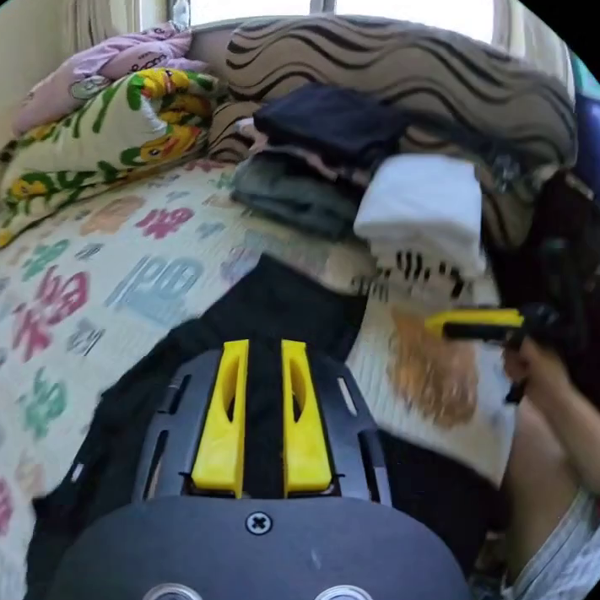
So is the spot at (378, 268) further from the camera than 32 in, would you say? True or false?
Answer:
false
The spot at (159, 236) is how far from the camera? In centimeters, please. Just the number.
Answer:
51
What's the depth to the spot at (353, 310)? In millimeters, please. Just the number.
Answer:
419
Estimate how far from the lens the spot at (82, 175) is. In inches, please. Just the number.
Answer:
24
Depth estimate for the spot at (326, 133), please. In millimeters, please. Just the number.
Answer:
415
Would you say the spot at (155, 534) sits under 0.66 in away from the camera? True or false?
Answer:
false
